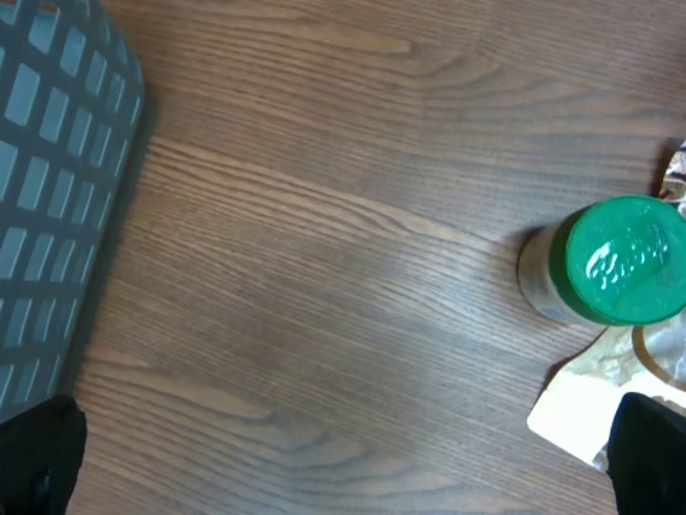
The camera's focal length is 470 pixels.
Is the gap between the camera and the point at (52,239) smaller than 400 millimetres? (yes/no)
Yes
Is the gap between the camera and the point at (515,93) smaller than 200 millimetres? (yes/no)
No
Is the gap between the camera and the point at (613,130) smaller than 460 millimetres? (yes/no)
Yes
